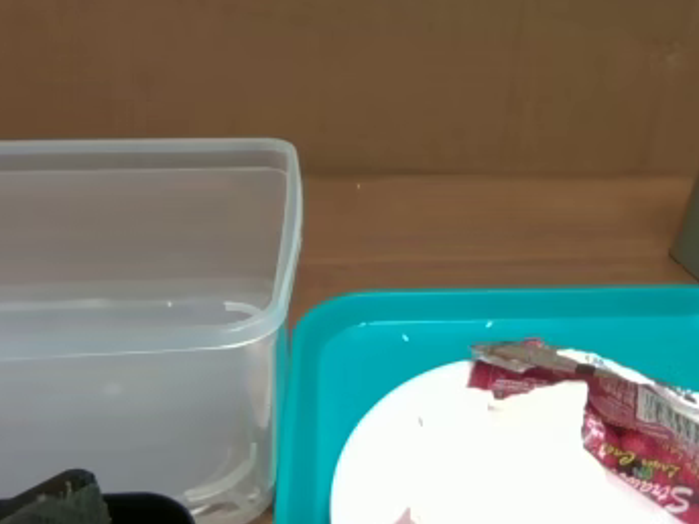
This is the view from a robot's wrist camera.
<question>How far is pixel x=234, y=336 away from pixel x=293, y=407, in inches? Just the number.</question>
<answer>4.4</answer>
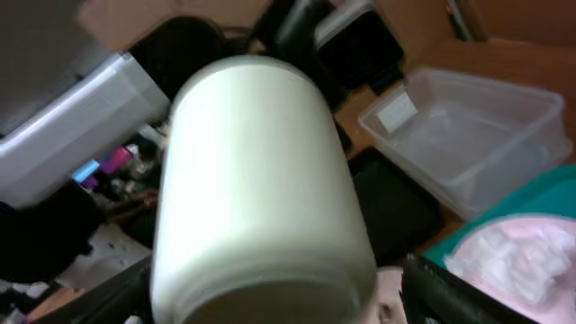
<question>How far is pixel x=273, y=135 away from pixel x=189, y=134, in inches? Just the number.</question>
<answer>1.1</answer>
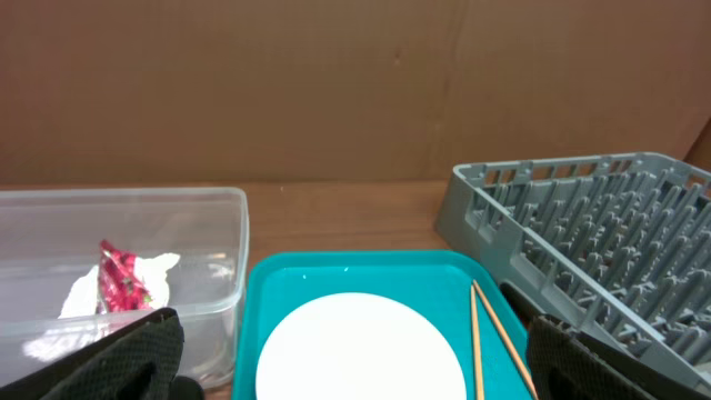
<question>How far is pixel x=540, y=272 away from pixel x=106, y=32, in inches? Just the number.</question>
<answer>25.0</answer>
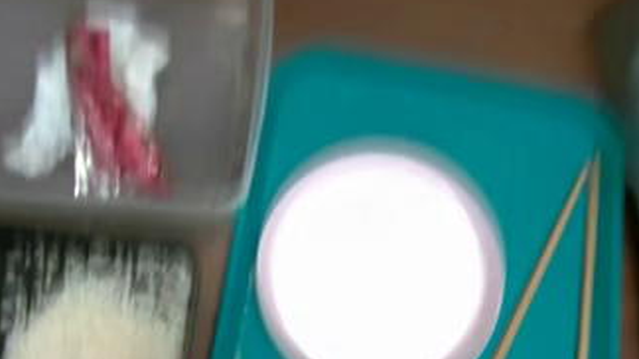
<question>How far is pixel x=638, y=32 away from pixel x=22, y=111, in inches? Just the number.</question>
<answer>19.3</answer>
